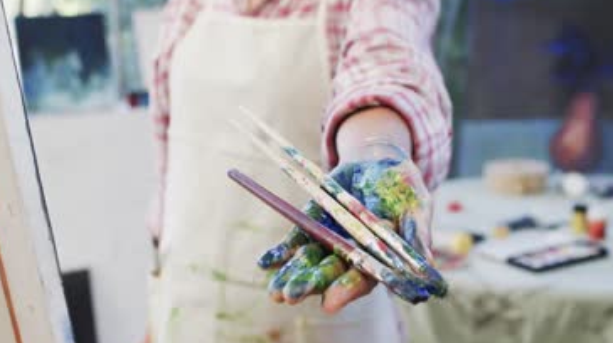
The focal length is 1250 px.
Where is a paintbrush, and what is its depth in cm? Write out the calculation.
Location: (347, 205)
Edge pixels: (239, 108), (447, 290)
Size in the image = √((447 − 239)² + (290 − 108)²) = 276 px
Real size ≈ 22.0 cm
Distance = focal length × real size / size in the image = 1250 × 22.0 / 276 = 99.6 cm
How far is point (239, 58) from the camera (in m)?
1.451
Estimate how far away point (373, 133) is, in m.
1.188
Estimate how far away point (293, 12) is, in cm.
143.1
